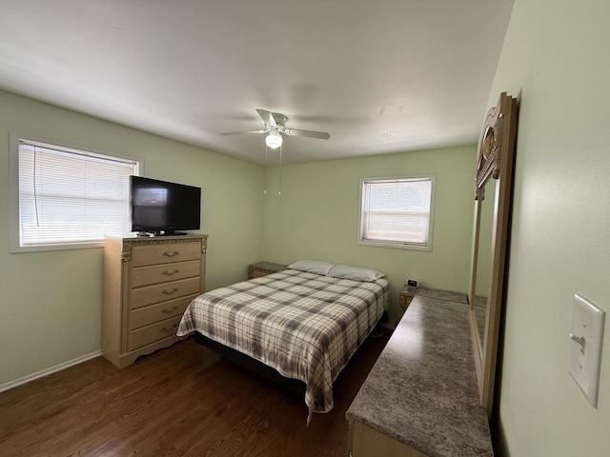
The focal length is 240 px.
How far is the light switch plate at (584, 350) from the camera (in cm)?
36.9
